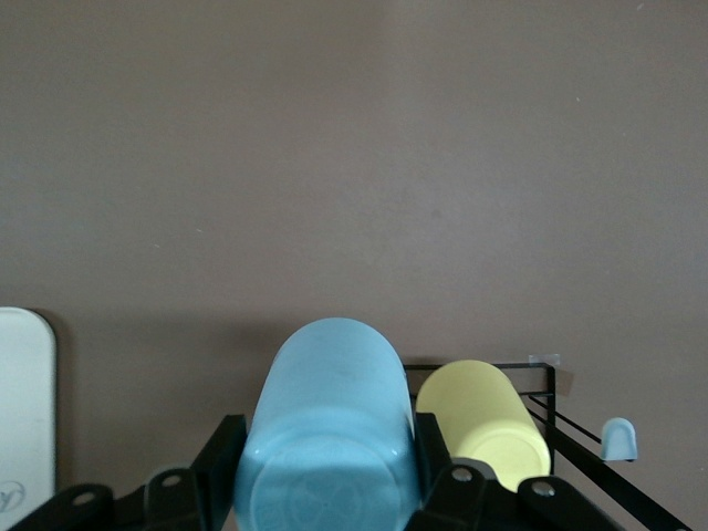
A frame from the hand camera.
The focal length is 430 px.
Which is the more faraway one, pixel x=71, y=197 or the light blue cup at pixel x=328, y=437?
Answer:
pixel x=71, y=197
Work out how far pixel x=83, y=444 is from the camera's viewpoint. Measure in centimeters.
Answer:
38.7
Let me know the depth of pixel x=599, y=335. Measure in centimeters.
Answer:
41.9
How far away does pixel x=530, y=71 sit from the point where this was shot (centimeters)?
Answer:
40.9
How far are pixel x=83, y=444 and the light blue cup at pixel x=328, y=437 from each other (centimeters)?
Answer:
36.9
How far does the camera sit from pixel x=488, y=48 (centimeters)?
Answer:
40.5
From the camera, how far is pixel x=254, y=230 (centimeters)?
Answer:
39.4
How far into the scene is pixel x=381, y=201, counting from the camera (centimeters)?
Answer:
40.2
